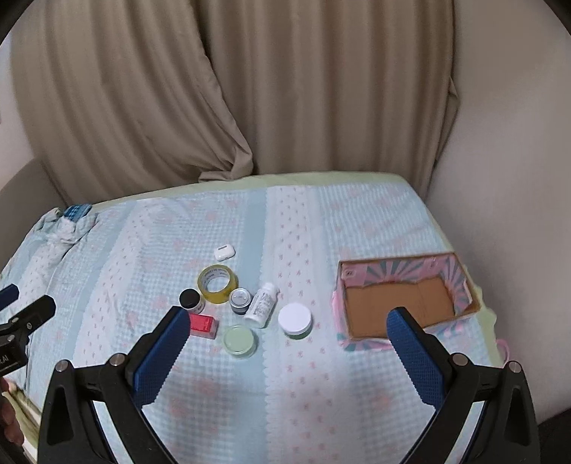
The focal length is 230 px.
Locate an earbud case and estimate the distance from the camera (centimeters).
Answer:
(224,252), 63.6 centimeters

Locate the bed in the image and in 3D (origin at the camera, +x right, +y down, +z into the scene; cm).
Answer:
(325, 381), at (7.8, 29.6, 38.5)

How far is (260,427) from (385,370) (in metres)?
0.28

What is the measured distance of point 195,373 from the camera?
15.91 inches

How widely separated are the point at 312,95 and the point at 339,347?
2.685ft

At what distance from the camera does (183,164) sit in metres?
0.93

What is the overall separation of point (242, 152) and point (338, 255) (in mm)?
550

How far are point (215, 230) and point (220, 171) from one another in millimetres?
347

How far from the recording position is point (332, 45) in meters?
0.62

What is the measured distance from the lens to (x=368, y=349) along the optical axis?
1.382ft

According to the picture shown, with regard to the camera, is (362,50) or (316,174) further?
(316,174)

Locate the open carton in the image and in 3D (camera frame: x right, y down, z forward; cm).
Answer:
(458, 283), at (42.2, 12.1, 43.8)

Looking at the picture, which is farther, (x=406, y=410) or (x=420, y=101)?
(x=420, y=101)

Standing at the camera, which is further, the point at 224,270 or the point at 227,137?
the point at 227,137

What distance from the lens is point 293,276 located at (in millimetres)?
577

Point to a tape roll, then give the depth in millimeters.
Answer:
(218,283), 573 millimeters

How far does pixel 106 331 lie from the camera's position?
457mm

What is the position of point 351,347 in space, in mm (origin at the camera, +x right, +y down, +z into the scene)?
(133, 232, 413)

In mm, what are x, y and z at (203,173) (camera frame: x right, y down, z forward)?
(-366, -265, 966)

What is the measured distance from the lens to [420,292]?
500 millimetres

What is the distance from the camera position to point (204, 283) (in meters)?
0.56
